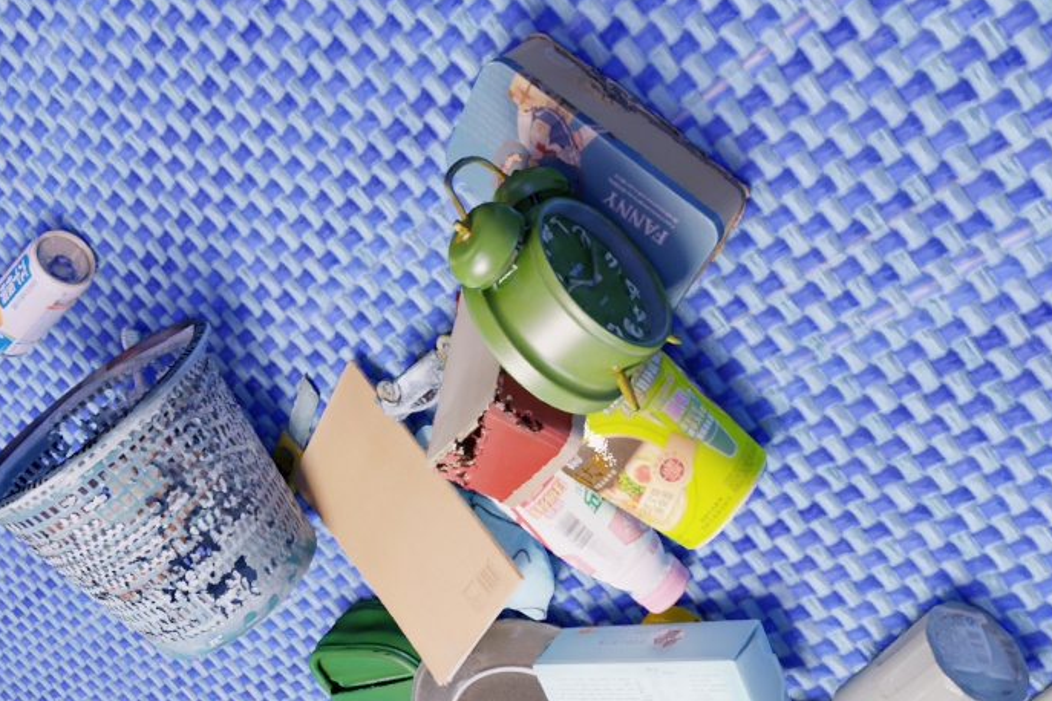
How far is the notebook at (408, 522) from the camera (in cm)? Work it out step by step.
Opposite edges: (318, 419), (485, 633)
True span across the view ≈ 20.4 cm
Span in pixels = √((485 − 318)² + (633 − 419)²) = 271 px
Focal length ≈ 1410 px
Depth = focal length × true span / span in pixels = 1410 × 20.4 / 271 = 106.1 cm
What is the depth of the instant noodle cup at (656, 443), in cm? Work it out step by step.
Opposite edges: (590, 414), (715, 535)
True span across the view ≈ 11.0 cm
Span in pixels = √((715 − 590)² + (535 − 414)²) = 174 px
Depth = focal length × true span / span in pixels = 1410 × 11.0 / 174 = 89.1 cm
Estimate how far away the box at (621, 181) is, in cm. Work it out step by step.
Opposite edges: (472, 85), (725, 242)
True span across the view ≈ 17.5 cm
Span in pixels = √((725 − 472)² + (242 − 85)²) = 298 px
Depth = focal length × true span / span in pixels = 1410 × 17.5 / 298 = 82.8 cm
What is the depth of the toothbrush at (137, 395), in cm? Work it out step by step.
Opposite edges: (132, 328), (154, 502)
True span across the view ≈ 15.0 cm
Span in pixels = √((154 − 132)² + (502 − 328)²) = 175 px
Depth = focal length × true span / span in pixels = 1410 × 15.0 / 175 = 120.9 cm
